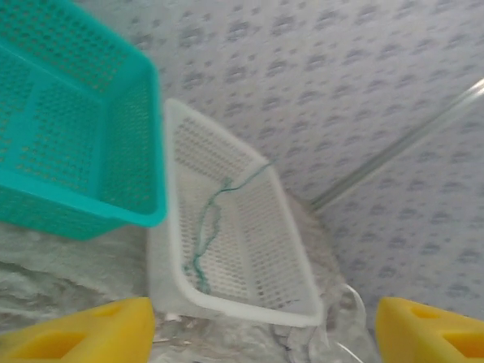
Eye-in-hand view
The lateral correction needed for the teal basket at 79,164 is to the left.
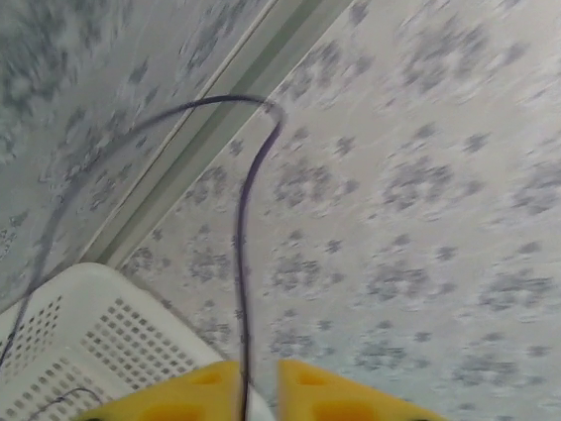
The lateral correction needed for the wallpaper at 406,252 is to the right.
